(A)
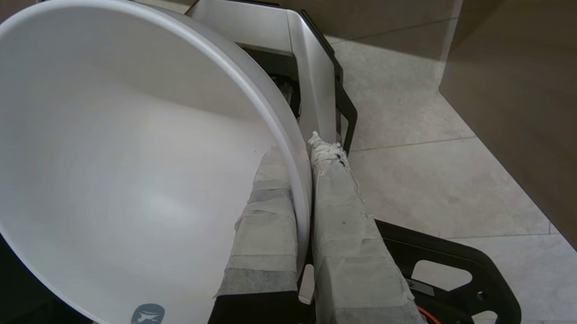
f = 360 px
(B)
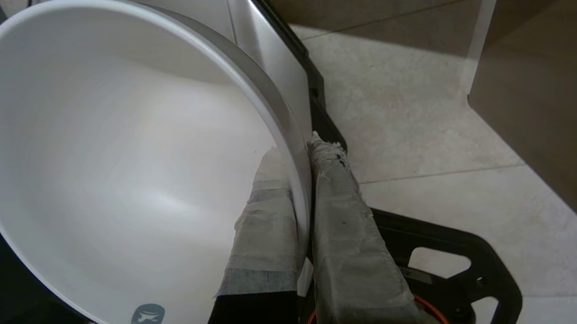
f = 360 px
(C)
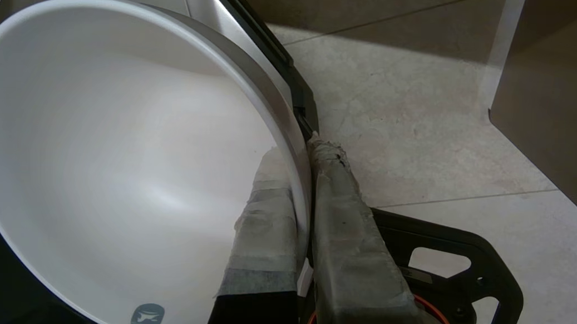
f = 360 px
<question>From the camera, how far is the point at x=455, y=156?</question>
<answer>About 25.3 in.</answer>
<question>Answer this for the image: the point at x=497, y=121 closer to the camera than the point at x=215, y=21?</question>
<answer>Nope.</answer>
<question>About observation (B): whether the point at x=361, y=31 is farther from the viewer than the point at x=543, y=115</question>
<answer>Yep.</answer>
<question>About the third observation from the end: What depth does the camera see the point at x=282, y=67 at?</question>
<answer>About 34.6 in.</answer>
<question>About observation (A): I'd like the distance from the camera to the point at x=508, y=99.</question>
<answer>About 20.3 in.</answer>
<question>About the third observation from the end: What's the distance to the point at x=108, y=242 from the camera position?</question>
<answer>About 6.3 in.</answer>
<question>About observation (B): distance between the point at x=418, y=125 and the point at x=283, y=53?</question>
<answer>About 14.6 in.</answer>
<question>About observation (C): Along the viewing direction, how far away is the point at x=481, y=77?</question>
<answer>About 23.1 in.</answer>
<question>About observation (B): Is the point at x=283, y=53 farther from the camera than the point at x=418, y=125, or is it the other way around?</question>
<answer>The point at x=418, y=125.</answer>
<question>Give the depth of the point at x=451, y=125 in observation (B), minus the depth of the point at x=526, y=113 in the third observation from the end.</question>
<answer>11.5 in.</answer>
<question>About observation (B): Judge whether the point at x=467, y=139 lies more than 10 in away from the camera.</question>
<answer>Yep.</answer>
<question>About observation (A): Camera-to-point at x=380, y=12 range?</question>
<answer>About 39.8 in.</answer>
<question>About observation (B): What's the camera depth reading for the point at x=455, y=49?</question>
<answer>About 27.3 in.</answer>
